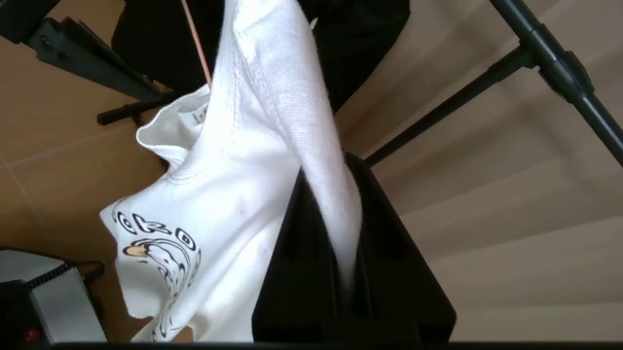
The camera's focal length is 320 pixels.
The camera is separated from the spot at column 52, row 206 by 101 cm.
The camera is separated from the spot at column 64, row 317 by 76 cm.
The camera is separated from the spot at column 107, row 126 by 118 cm.
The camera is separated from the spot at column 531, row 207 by 65 cm.
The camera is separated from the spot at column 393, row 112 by 78 cm.
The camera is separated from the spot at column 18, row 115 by 106 cm.
